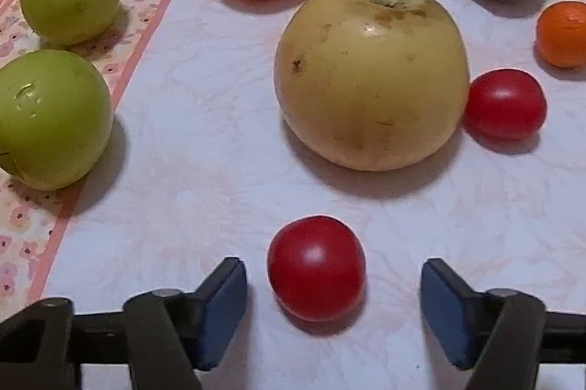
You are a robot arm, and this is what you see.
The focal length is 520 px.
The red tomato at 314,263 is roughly 3.0 centimetres across.
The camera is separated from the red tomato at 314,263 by 15.0 centimetres.
